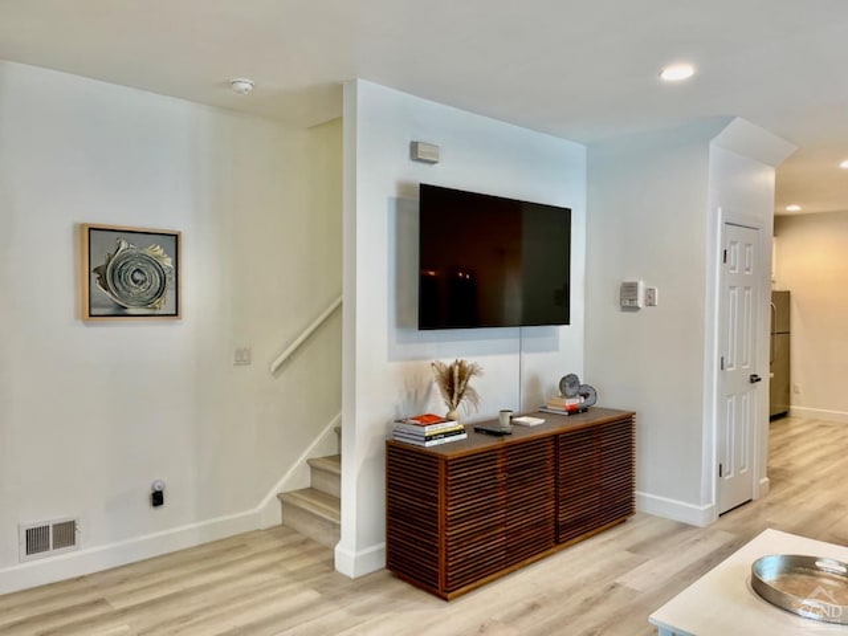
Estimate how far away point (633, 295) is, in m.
4.289
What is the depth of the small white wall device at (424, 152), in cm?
345.9
